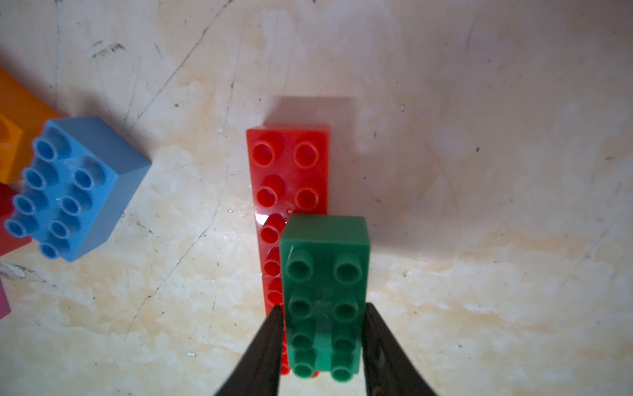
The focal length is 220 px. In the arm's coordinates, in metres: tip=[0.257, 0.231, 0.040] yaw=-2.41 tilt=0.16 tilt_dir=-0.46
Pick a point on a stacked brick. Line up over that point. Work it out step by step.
Stacked brick: at (325, 291)
Spot straight below the gripper: (319, 321)
Offset right in the image ~ 0.003 m
Offset up in the image ~ 0.019 m
Image right, in the arm's axes = (cos(yaw), sin(yaw)) = (cos(-2.41), sin(-2.41)) = (-0.744, -0.668)
Image up, in the arm's axes = (-sin(yaw), cos(yaw)) = (0.668, -0.744)
Move = offset right * image right + offset up * image up = 0.003 * (-0.744, -0.668) + 0.019 * (0.668, -0.744) = (0.010, -0.016) m
Target = tip + move = (0.257, 0.231) + (0.010, -0.016) = (0.267, 0.215) m
Length of the move = sqrt(0.010**2 + (-0.016)**2) = 0.019 m
Lined up already (within 0.02 m)? 0.019 < 0.02, so yes
